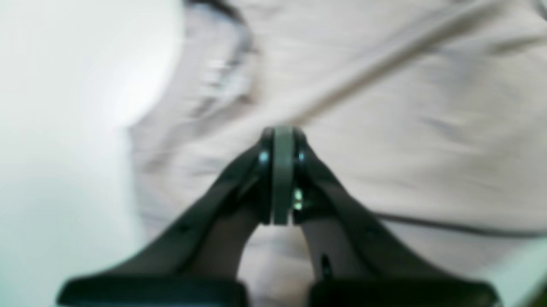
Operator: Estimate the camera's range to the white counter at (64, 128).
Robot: approx. 0.178 m
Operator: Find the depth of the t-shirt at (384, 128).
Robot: approx. 0.210 m
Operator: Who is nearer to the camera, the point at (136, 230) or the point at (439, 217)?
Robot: the point at (136, 230)
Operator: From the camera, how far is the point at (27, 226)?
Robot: approx. 0.166 m
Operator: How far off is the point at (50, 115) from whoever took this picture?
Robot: approx. 0.178 m
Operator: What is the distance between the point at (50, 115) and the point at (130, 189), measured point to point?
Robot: approx. 0.085 m
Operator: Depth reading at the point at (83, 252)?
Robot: approx. 0.169 m
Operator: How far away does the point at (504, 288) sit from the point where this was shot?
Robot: approx. 0.201 m
